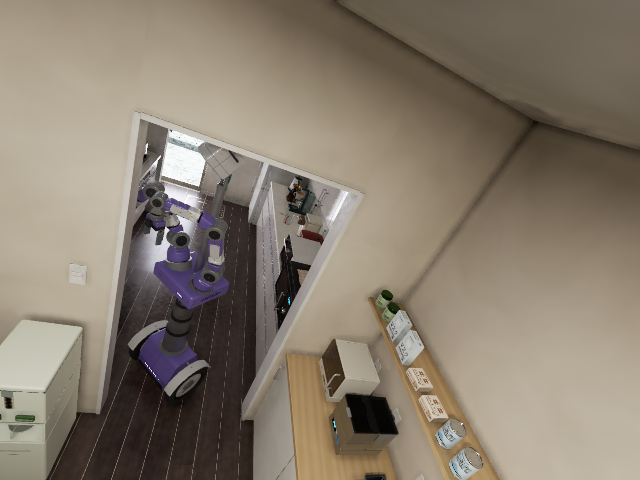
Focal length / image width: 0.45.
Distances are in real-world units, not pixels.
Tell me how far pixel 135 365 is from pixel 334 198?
2087mm

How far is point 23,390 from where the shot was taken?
4.193ft

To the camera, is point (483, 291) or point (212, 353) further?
point (212, 353)

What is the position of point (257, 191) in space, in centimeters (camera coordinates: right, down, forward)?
(-99.0, -76.9, 479.7)

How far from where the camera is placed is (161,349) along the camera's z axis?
2.188m

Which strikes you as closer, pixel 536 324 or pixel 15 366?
pixel 536 324

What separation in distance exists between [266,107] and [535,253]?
1260 millimetres

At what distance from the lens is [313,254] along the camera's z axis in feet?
8.889

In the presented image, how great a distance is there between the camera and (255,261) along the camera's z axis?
416.9cm

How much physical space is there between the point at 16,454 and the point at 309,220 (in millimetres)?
2572

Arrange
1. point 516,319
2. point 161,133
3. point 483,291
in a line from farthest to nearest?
point 161,133 > point 483,291 > point 516,319

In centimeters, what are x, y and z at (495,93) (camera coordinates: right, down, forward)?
(73.3, -61.2, 126.4)

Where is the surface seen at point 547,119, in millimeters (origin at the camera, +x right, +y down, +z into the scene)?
(955, -506, 1270)

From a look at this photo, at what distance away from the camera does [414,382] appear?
138.3 centimetres

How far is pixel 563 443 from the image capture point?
1022 millimetres

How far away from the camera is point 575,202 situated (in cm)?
117.8

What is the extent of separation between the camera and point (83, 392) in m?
1.908

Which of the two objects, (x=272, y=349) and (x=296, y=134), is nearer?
(x=296, y=134)

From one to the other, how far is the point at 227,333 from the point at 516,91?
9.524 feet

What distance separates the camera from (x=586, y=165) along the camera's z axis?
117.6 centimetres

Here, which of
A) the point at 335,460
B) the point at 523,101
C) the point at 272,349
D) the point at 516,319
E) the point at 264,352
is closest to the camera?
the point at 523,101

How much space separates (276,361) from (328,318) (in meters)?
0.504

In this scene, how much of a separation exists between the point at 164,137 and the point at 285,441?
3.490 m
